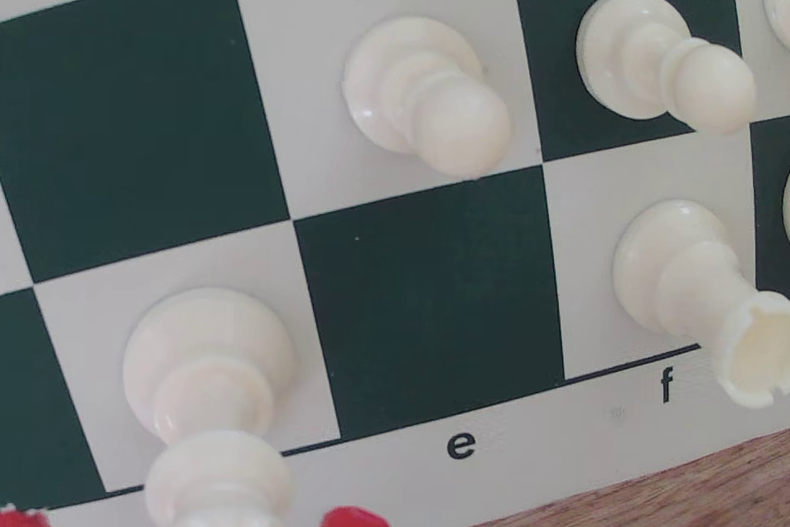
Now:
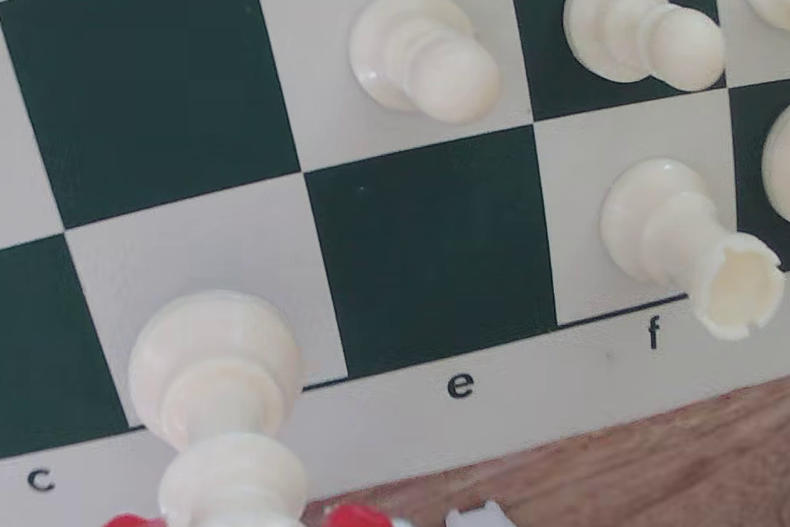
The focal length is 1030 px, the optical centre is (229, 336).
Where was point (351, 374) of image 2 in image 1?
[344, 436]
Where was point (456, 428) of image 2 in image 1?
[456, 489]
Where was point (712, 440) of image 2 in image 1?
[724, 492]
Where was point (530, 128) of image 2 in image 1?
[539, 169]
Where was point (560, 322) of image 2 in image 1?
[567, 377]
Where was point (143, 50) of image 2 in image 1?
[118, 88]
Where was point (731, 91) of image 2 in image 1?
[752, 125]
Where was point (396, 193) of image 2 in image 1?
[394, 242]
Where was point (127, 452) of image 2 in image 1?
[105, 515]
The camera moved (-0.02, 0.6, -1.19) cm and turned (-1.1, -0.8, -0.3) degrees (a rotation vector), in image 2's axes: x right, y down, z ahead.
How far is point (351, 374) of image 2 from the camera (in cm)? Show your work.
In image 1: (344, 436)
Lens distortion: small
With the camera's turn undone = (344, 436) rotated by (1.1, 0.8, 0.3) degrees = (358, 417)
Shift in y = 417 - 374 = 43 px
Pixels from centre = 417 - 336 = 81 px
Depth = (focal length * move down - pixels from centre * move ahead) / shift = (1030 * 0.6 - 81 * (-1.19)) / 43 = (618 - (-96.39)) / 43 = 714.39 / 43 = 16.6 cm
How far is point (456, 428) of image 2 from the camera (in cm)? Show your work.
In image 1: (456, 489)
Lens distortion: too large to triangulate
Estimated depth: about 17.1 cm
